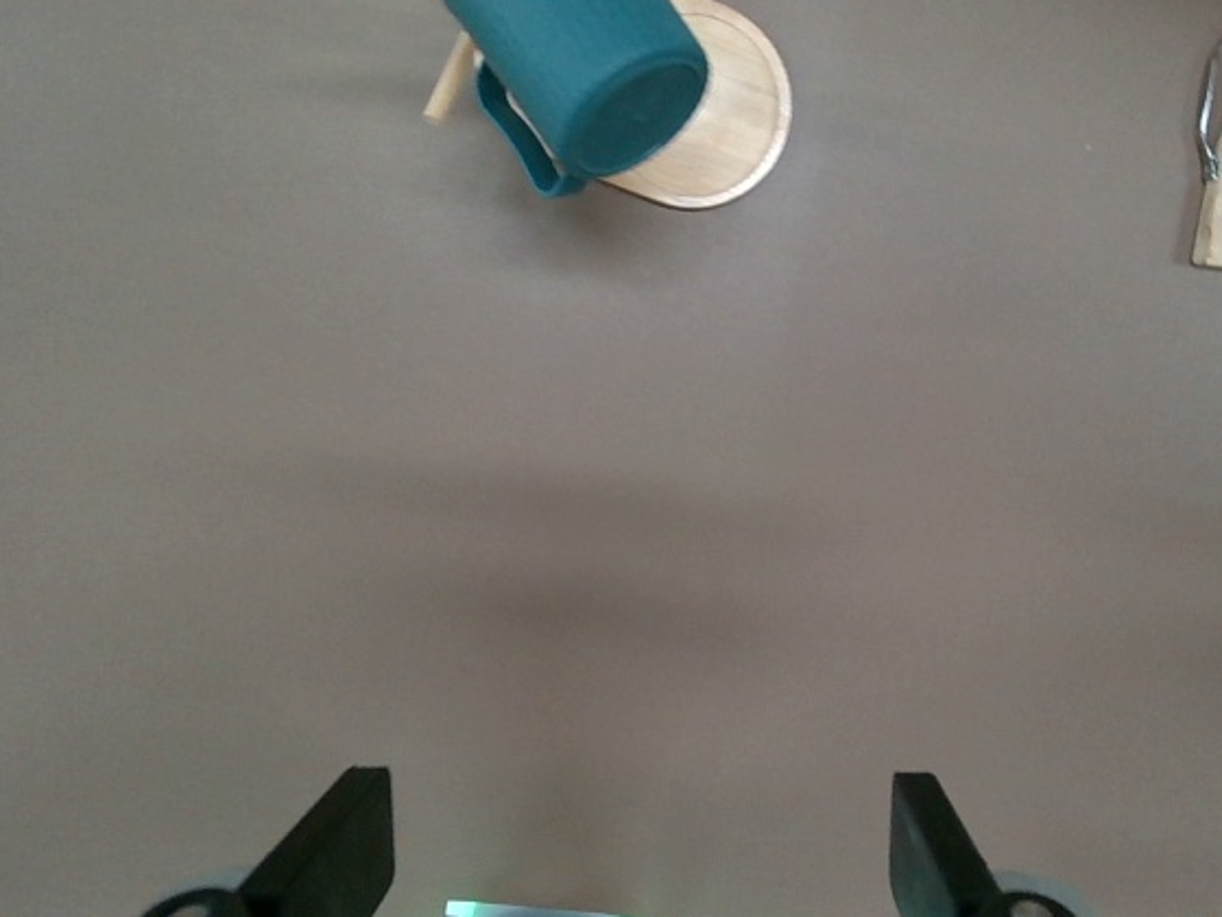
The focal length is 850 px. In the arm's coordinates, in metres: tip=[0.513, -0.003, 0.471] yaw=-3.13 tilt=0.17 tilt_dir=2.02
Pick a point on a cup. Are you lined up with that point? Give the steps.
Cup: pixel (574, 44)
Going straight down, the gripper lands at: (636, 397)
Offset right in the image ≈ -0.018 m
Offset up in the image ≈ 0.179 m
Image right, in the arm's axes = (cos(yaw), sin(yaw)) = (cos(-3.13), sin(-3.13)) = (-1.000, -0.012)
Image up, in the arm's axes = (-sin(yaw), cos(yaw)) = (0.012, -1.000)
Move = offset right · image right + offset up · image up = -0.018 · (-1.000, -0.012) + 0.179 · (0.012, -1.000) = (0.020, -0.179) m
Goal = tip + move = (0.513, -0.003) + (0.020, -0.179) = (0.533, -0.182) m
Distance to move = √(0.020² + (-0.179)²) = 0.180 m
Lined up (within 0.02 m)? 0.180 ≥ 0.02, so no
